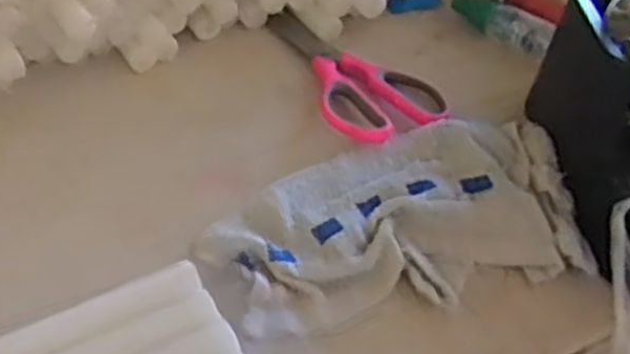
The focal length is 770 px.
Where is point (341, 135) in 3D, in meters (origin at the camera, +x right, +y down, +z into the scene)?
(0.017, -0.031, 0.572)

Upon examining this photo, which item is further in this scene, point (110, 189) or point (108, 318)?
point (110, 189)

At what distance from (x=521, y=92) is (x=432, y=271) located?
207 mm

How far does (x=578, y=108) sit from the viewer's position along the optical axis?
1.801 feet

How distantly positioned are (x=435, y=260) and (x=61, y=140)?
0.935 feet

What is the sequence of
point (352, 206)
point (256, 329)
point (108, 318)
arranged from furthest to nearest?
1. point (352, 206)
2. point (256, 329)
3. point (108, 318)

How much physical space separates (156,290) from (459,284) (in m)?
0.184

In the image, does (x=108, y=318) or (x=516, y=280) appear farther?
(x=516, y=280)

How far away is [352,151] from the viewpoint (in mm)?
560

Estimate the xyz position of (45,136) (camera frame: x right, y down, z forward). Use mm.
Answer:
(-206, -30, 565)

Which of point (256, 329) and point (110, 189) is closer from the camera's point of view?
point (256, 329)

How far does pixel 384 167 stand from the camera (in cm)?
54.2

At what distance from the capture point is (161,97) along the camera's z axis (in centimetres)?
61.7

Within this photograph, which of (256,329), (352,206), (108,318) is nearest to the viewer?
(108,318)

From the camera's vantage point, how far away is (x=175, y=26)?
631 mm

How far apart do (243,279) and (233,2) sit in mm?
272

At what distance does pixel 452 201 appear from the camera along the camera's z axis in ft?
1.658

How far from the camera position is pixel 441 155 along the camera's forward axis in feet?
1.778

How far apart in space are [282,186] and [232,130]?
8.9cm

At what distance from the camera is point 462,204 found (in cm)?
50.5

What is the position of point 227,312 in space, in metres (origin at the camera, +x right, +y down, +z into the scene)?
(-0.051, 0.078, 0.451)

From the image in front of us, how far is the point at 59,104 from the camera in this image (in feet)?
1.937

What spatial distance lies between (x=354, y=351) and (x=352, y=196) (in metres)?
0.105
